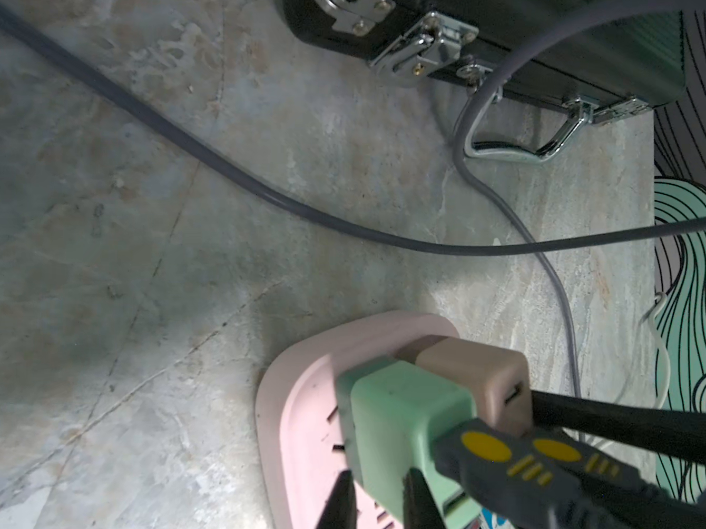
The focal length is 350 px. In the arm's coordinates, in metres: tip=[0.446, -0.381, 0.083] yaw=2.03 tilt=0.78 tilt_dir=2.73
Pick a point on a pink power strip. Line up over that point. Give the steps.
Pink power strip: at (300, 440)
Spot straight below the gripper: (313, 433)
Gap right in the picture: about -0.004 m
Gap up in the picture: about -0.001 m
Picture right, in the arm's axes = (cos(yaw), sin(yaw)) = (cos(2.03), sin(2.03)) = (-0.443, 0.896)
Picture up, in the arm's axes = (-sin(yaw), cos(yaw)) = (-0.896, -0.443)
Move = gap right * picture right + gap up * picture up = -0.004 * (-0.443, 0.896) + (-0.001) * (-0.896, -0.443) = (0.003, -0.003) m
New position = tip + move = (0.446, -0.381) + (0.003, -0.003) = (0.449, -0.384) m
Length of the move = sqrt(0.003^2 + (-0.003)^2) = 0.004 m
Lined up already (within 0.02 m)? 0.004 < 0.02, so yes
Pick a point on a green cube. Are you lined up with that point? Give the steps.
Green cube: at (409, 405)
Spot straight below the gripper: (313, 433)
Gap right in the picture: about 0.015 m
Gap up in the picture: about 0.015 m
Picture right, in the arm's axes = (cos(yaw), sin(yaw)) = (cos(2.03), sin(2.03)) = (-0.443, 0.896)
Picture up, in the arm's axes = (-sin(yaw), cos(yaw)) = (-0.896, -0.443)
Move = gap right * picture right + gap up * picture up = 0.015 * (-0.443, 0.896) + 0.015 * (-0.896, -0.443) = (-0.020, 0.007) m
New position = tip + move = (0.446, -0.381) + (-0.020, 0.007) = (0.426, -0.374) m
Length of the move = sqrt((-0.020)^2 + 0.007^2) = 0.021 m
Lined up (within 0.02 m)? 0.021 >= 0.02, so no
